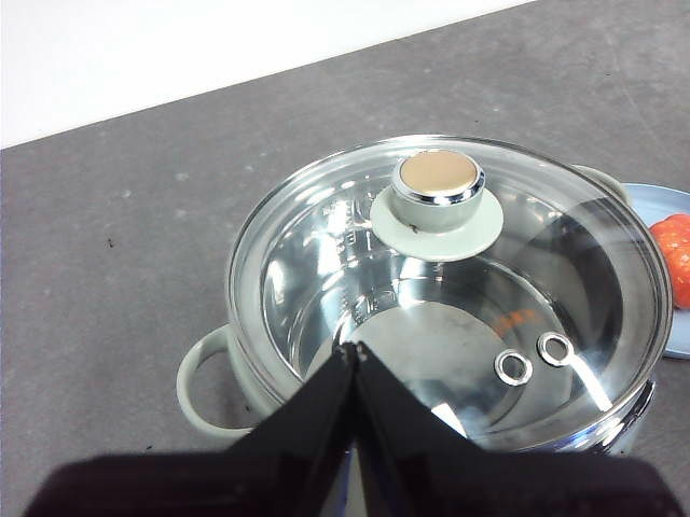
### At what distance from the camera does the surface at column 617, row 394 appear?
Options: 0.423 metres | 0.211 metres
0.211 metres

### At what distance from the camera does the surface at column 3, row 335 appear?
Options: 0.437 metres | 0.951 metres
0.437 metres

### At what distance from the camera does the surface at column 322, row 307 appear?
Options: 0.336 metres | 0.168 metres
0.336 metres

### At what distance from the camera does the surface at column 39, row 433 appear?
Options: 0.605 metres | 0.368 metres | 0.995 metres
0.368 metres

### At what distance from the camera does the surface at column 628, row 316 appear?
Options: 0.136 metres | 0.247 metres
0.247 metres

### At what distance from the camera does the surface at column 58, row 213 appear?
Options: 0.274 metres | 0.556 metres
0.556 metres

